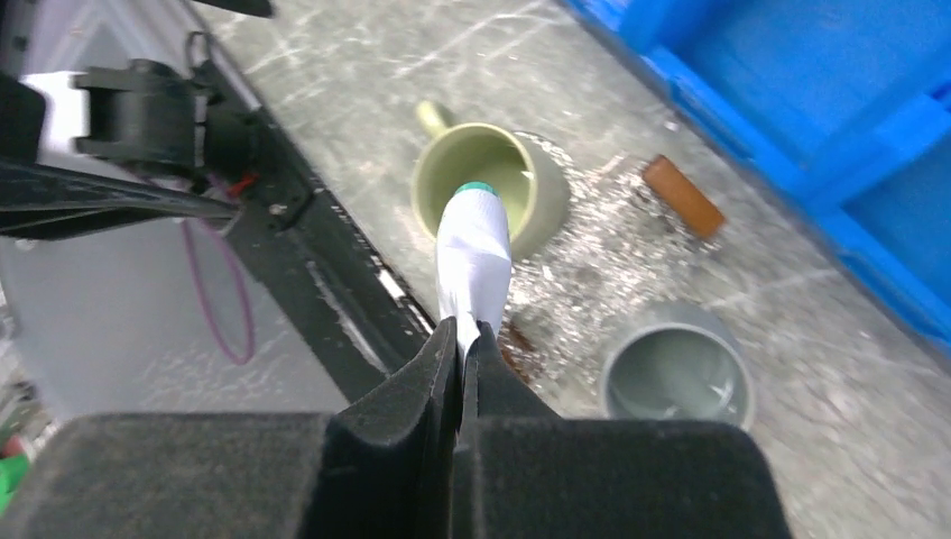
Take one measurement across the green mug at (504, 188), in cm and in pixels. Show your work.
Physical span ≈ 12.1 cm
Opposite edges: (416, 165), (567, 206)
Apparent span = √((567 − 416)² + (206 − 165)²) = 156 px
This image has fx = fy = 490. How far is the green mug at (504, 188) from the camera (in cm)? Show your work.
Depth = focal length × physical span ÷ apparent span = 490 × 12.1 ÷ 156 = 38.0 cm
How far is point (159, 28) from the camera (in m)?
0.54
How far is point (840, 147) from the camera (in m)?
0.28
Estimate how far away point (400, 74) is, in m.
0.45
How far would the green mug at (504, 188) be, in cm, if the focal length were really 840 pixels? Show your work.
Depth = focal length × physical span ÷ apparent span = 840 × 12.1 ÷ 156 = 65.2 cm
